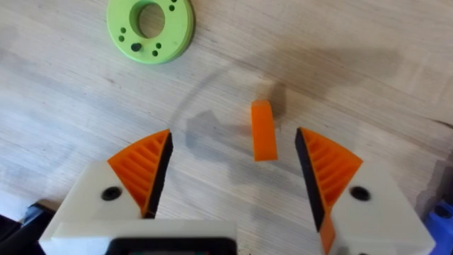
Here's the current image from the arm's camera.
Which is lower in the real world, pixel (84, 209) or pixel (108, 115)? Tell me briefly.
It's pixel (108, 115).
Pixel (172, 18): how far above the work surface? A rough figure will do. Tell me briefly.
Its height is 2 centimetres.
